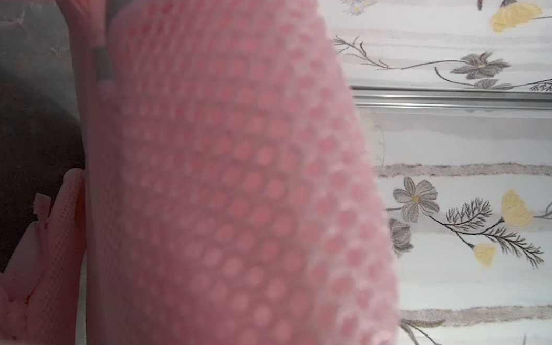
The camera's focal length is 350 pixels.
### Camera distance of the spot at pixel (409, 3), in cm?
50.9

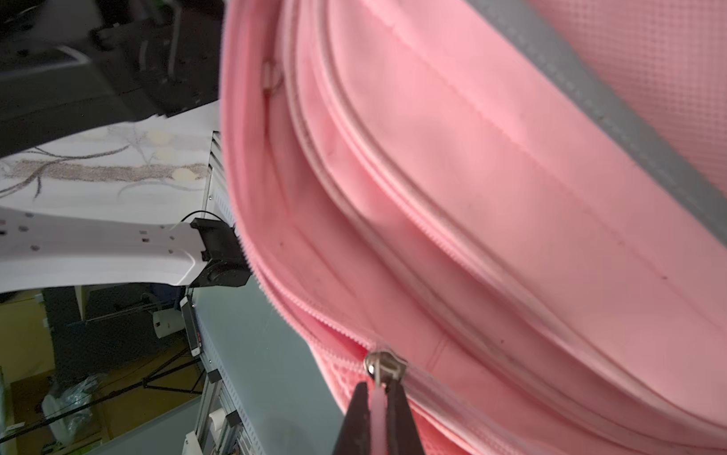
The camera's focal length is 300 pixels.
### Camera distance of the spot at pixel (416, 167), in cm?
8.9

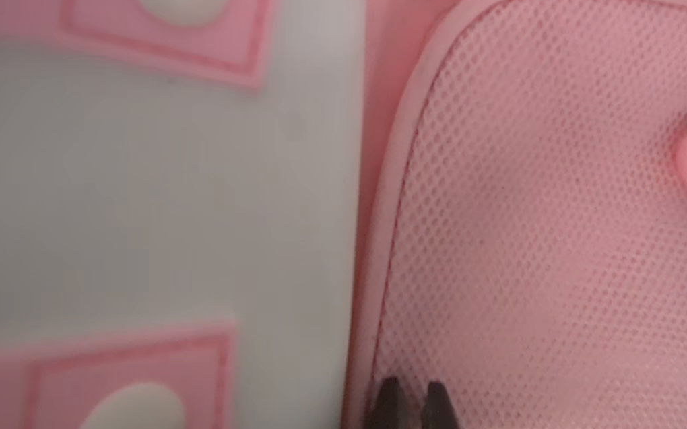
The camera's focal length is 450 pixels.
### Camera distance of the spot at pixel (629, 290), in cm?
9.3

